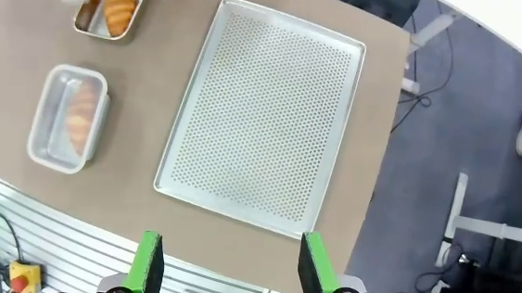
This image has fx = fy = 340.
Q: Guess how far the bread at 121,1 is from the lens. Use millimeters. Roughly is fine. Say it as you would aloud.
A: Five hundred ninety-one millimetres
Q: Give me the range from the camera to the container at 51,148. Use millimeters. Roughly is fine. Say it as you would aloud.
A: Six hundred ten millimetres
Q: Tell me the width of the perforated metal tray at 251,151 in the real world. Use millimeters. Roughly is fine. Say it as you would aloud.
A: Three hundred eight millimetres
